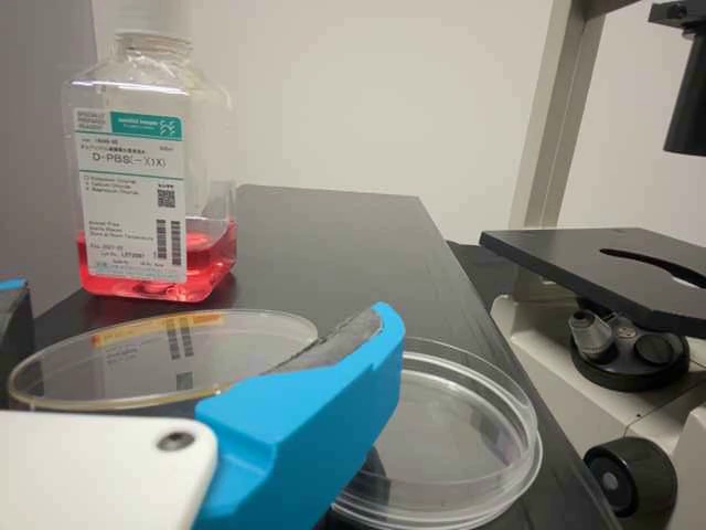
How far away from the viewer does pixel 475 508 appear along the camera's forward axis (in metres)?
0.140

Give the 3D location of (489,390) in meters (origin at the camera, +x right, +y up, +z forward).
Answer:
(0.056, -0.052, 0.200)

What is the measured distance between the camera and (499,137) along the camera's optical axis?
3.542ft

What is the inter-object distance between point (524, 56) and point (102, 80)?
0.990 m

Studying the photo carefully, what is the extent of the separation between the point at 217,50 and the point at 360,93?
314 mm

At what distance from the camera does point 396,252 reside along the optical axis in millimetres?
410

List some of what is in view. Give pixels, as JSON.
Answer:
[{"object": "clear petri dish lid", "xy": [167, 356]}]

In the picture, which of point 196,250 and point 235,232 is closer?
point 196,250

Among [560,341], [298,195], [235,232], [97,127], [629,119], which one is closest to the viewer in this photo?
[97,127]

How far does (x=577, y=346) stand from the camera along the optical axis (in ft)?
1.200

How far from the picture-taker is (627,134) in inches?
41.45

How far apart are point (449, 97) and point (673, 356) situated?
0.837m

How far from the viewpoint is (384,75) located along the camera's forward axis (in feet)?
3.411

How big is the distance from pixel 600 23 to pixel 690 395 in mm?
298

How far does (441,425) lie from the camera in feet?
0.609

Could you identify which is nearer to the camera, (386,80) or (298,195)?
(298,195)

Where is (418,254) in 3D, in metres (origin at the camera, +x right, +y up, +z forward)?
(0.055, 0.008, 0.408)

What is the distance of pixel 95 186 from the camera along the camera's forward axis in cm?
25.6
